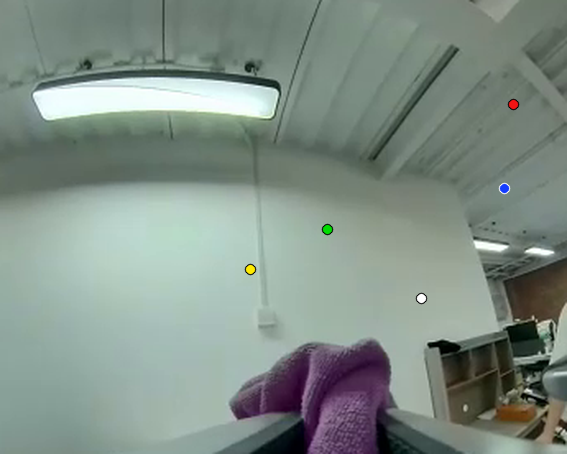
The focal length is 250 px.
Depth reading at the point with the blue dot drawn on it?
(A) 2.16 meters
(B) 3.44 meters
(A)
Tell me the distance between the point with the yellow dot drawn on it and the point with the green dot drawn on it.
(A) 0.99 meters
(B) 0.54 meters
(B)
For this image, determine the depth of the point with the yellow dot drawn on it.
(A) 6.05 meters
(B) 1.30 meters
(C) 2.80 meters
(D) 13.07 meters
(B)
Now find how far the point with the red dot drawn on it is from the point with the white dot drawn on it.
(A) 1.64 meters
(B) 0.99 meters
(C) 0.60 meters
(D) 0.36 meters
(A)
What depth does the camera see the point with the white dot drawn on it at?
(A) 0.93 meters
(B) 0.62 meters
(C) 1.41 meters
(C)
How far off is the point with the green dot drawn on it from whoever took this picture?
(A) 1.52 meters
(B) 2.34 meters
(A)
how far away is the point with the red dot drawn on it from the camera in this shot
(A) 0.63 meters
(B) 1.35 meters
(B)
